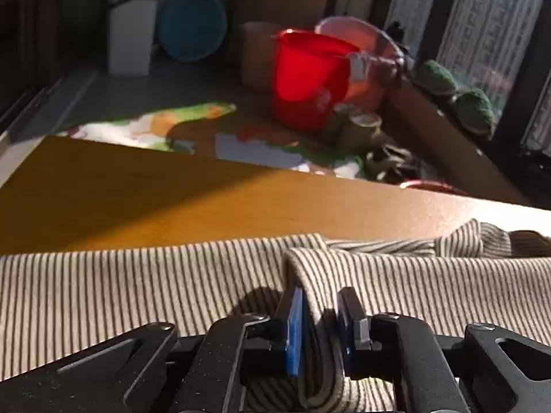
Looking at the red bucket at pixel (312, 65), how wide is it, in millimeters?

282 mm

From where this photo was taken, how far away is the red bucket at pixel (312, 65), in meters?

1.495 m

